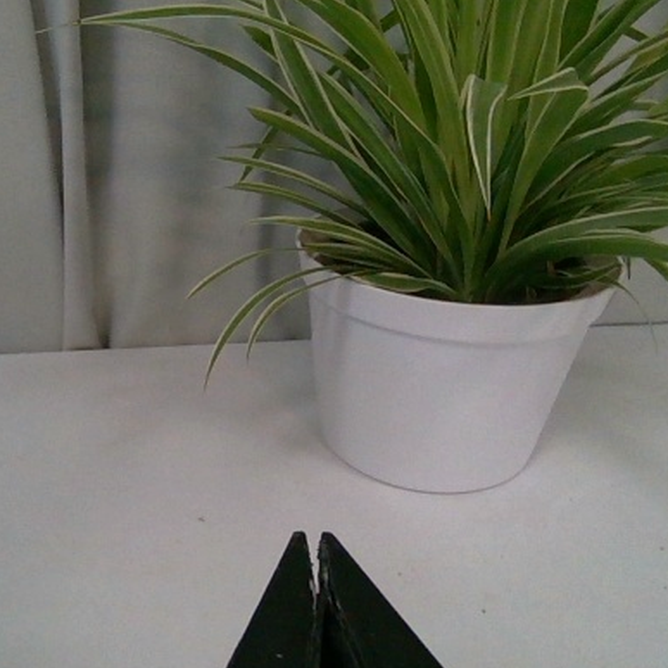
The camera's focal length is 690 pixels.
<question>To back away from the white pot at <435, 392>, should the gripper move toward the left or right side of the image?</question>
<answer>Left</answer>
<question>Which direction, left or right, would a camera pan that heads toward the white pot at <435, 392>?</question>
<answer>Right</answer>
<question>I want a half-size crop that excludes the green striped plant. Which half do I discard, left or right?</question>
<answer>Right</answer>
